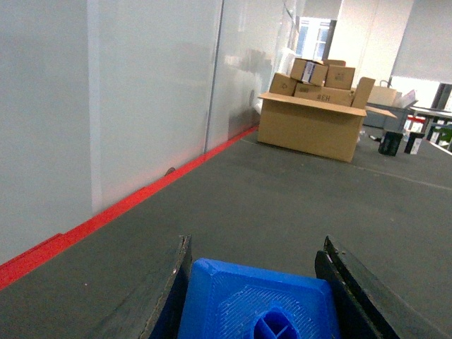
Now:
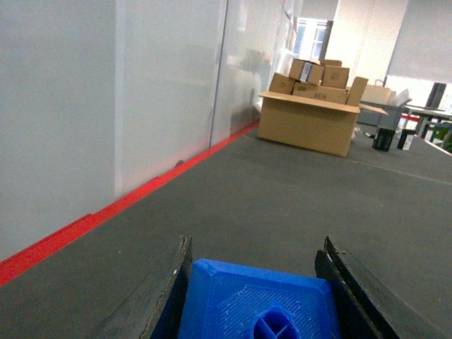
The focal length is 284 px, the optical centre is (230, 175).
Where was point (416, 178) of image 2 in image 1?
[426, 185]
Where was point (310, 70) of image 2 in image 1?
[313, 70]
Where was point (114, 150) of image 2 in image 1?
[91, 159]
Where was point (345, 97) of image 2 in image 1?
[350, 98]
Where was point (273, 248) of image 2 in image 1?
hidden
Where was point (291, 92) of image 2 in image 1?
[292, 94]
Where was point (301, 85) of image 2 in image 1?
[304, 86]
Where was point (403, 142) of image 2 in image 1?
[411, 146]
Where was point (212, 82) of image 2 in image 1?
[207, 83]
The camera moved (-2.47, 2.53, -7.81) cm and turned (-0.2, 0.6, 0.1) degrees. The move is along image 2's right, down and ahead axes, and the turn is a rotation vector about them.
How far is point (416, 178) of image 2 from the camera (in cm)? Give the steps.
Same point in image 1: (426, 185)
Lens distortion: small
Corrected for the turn = (426, 185) rotated by (0.2, -0.6, -0.1) degrees = (422, 184)
Parallax in x = 422 - 416 = 6 px, too small to triangulate
Depth by eye ≈ 124.4 cm
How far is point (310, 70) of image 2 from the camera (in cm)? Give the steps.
Same point in image 1: (313, 70)
Lens distortion: small
Corrected for the turn = (313, 70) rotated by (0.2, -0.6, -0.1) degrees = (310, 69)
Parallax in y = 69 - 70 = -1 px, too small to triangulate
Depth by eye ≈ 137.1 cm
